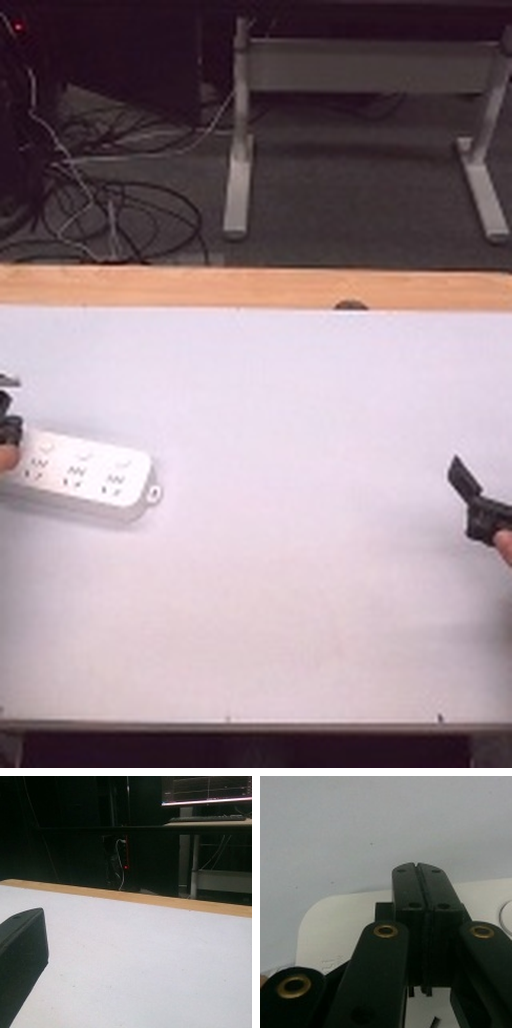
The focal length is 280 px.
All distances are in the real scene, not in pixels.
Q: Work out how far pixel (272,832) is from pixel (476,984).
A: 16.9 cm
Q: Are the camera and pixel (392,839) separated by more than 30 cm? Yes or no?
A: No
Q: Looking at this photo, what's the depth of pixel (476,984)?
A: 6.6 cm
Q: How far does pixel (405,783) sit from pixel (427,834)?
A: 4.2 cm
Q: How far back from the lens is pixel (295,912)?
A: 16.4 cm
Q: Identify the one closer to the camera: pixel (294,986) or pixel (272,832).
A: Pixel (294,986)
